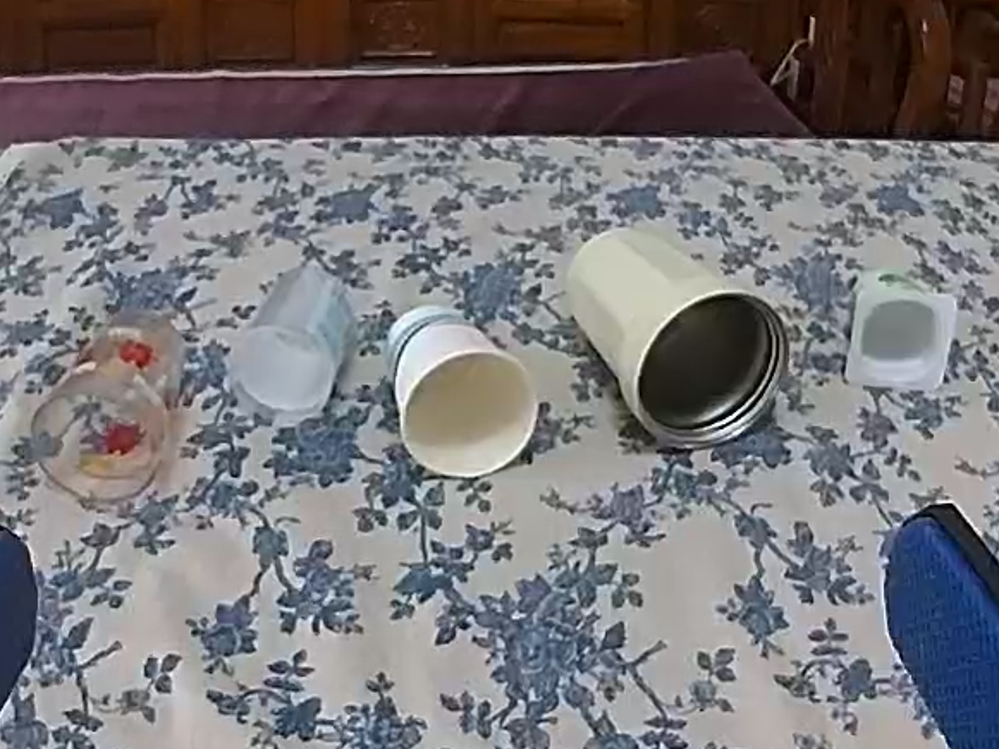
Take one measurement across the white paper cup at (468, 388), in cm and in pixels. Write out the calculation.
Physical size ≈ 6.7 cm
Opposite edges: (397, 400), (529, 378)
Size in pixels = √((529 − 397)² + (400 − 378)²) = 134 px
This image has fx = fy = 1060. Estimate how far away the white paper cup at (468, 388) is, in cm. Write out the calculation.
Depth = focal length × physical size ÷ size in pixels = 1060 × 6.7 ÷ 134 = 53.0 cm
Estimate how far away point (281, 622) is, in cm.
43.2
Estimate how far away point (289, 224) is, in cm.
80.3
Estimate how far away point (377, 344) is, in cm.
64.2
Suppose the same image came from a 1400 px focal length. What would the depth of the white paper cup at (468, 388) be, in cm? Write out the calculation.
Depth = focal length × physical size ÷ size in pixels = 1400 × 6.7 ÷ 134 = 70.0 cm
